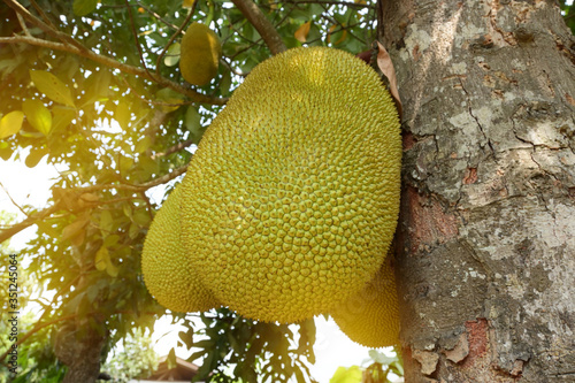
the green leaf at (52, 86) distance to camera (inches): 44.2
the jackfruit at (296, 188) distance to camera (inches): 34.8
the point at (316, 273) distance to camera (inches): 34.1
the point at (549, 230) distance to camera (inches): 31.6
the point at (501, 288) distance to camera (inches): 31.3
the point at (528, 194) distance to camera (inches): 32.6
